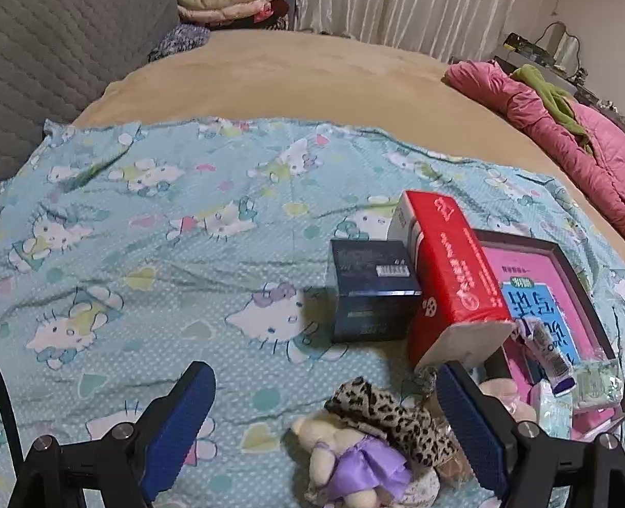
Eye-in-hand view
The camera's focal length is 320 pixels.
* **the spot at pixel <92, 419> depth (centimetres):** 18.9
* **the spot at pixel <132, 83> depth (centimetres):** 68.1
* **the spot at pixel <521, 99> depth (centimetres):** 80.0
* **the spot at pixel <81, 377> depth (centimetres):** 20.8
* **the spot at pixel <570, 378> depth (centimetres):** 22.2
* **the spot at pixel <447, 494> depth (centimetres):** 18.5
